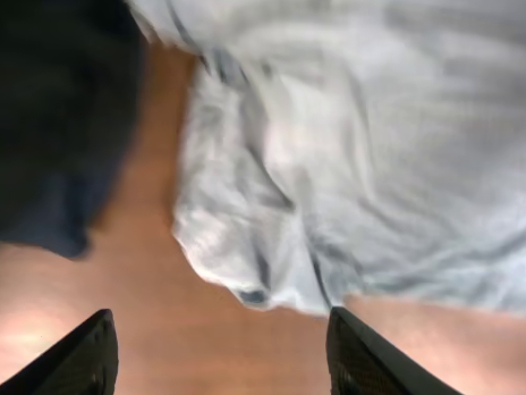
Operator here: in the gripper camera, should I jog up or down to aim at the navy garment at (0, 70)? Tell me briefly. Up, in its own frame.
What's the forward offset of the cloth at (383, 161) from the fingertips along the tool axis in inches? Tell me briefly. Roughly 10.1 inches.
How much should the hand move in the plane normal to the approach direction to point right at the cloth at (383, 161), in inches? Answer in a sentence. Move 6.0 inches right and 2.0 inches down.
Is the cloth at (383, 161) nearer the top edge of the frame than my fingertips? Yep.
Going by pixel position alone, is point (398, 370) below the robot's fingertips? Yep.
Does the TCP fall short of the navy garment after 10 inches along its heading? Nope
